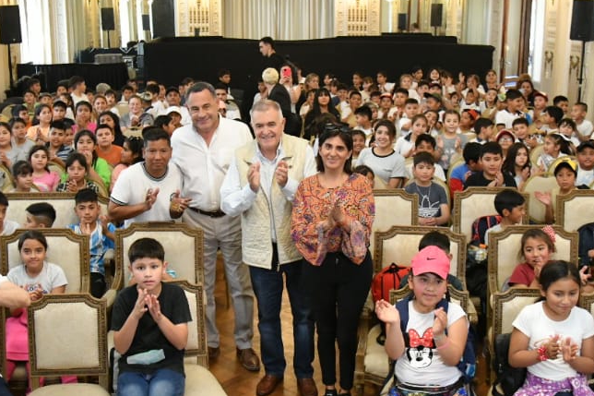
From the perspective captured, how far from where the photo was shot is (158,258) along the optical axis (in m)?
3.66

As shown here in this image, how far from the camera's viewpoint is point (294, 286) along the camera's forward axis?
448cm

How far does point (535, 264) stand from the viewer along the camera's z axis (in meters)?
4.51

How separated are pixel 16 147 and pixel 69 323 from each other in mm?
3828

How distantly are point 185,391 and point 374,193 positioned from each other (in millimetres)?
1883

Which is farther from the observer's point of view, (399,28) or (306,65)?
(399,28)

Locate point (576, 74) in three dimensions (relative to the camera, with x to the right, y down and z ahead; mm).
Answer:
(4496, -1984, 13374)

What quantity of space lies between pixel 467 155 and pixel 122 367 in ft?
11.7

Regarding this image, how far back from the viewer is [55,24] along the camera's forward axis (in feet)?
58.1

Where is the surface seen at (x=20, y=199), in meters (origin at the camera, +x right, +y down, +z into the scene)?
(-1.79, 0.01, 5.29)

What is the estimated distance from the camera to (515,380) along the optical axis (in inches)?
147

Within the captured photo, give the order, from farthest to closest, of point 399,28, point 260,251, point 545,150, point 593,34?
point 399,28
point 593,34
point 545,150
point 260,251

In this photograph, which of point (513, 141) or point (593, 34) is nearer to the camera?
point (513, 141)

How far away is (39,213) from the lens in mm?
4948

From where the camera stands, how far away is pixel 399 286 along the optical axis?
4435mm

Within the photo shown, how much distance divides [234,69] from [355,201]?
11475 millimetres

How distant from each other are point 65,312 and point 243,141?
1.50 m

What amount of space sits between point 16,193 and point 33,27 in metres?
12.5

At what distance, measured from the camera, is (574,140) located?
8.22m

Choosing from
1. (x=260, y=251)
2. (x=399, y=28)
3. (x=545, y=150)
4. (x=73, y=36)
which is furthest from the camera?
(x=399, y=28)

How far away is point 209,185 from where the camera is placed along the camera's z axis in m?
4.81

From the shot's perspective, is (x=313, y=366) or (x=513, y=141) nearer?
(x=313, y=366)

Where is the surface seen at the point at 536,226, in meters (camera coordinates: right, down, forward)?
(1.34, 0.16, 4.64)
